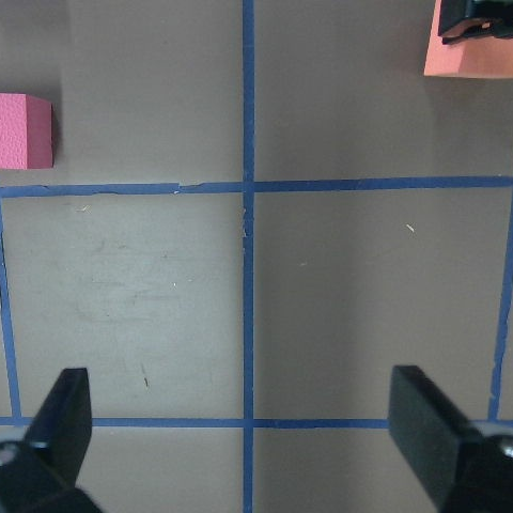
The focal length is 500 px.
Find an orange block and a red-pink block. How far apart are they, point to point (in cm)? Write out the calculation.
Orange block: at (482, 49), depth ≈ 36.5 cm
Red-pink block: at (2, 131), depth ≈ 40.1 cm
Offset in the image plane ≈ 37.0 cm
Depth offset = 40.1 - 36.5 = 3.6 cm
Total distance = sqrt(offset in the image plane^2 + depth offset^2) = sqrt(37.0^2 + 3.6^2) = 37.2 cm
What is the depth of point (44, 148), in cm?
43.9
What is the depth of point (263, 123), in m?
0.445
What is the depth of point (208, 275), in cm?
47.6
